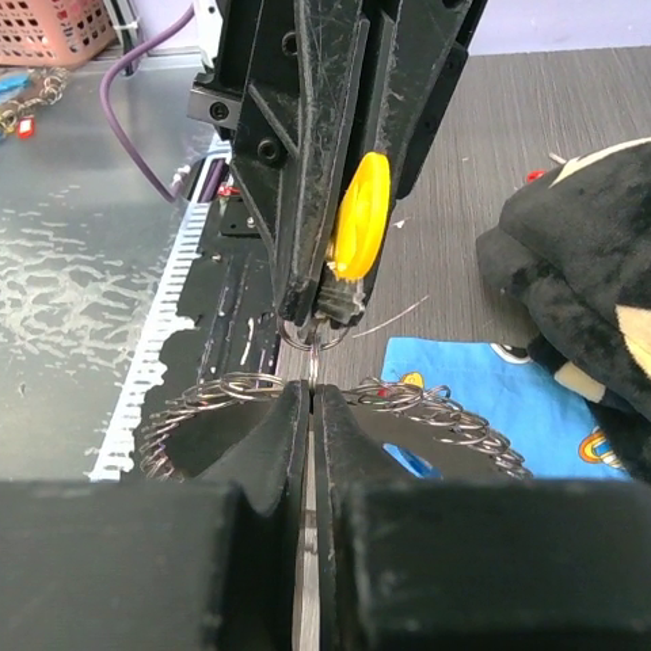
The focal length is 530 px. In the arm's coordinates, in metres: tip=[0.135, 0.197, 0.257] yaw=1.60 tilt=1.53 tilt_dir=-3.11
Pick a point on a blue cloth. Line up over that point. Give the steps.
Blue cloth: at (548, 423)
Going straight down, the gripper lands at: (311, 395)
Gap right in the image ≈ 0.154 m
Gap up in the image ≈ 0.109 m, after correcting for the viewing angle (in raw pixels, the point is below the landing spot)
Image right, in the arm's axes = (cos(yaw), sin(yaw)) = (cos(1.60), sin(1.60)) = (-0.029, 1.000)
Image up, in the arm's axes = (-sin(yaw), cos(yaw)) = (-1.000, -0.029)
Move = gap right * image right + gap up * image up = 0.154 * (-0.029, 1.000) + 0.109 * (-1.000, -0.029) = (-0.113, 0.151) m
Target = tip + move = (0.135, 0.197) + (-0.113, 0.151) = (0.022, 0.348) m
Length of the move = sqrt((-0.113)^2 + 0.151^2) = 0.189 m
Lined up already (within 0.02 m)? 0.189 >= 0.02, so no
